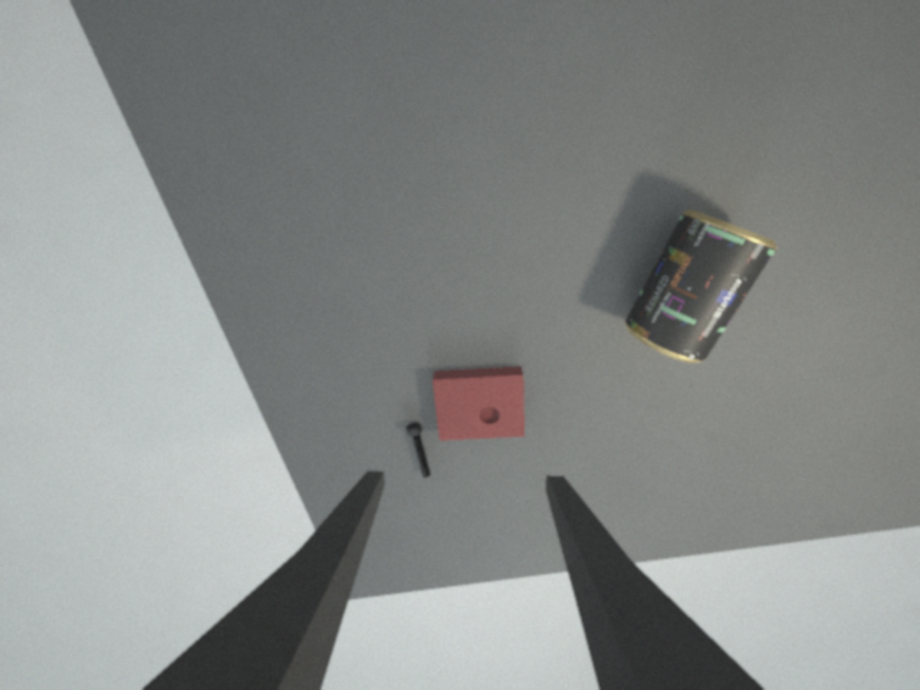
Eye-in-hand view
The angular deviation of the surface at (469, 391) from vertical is 90 degrees.
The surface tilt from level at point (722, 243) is 28 degrees.
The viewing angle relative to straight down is 25 degrees.
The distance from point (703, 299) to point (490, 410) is 22 cm.
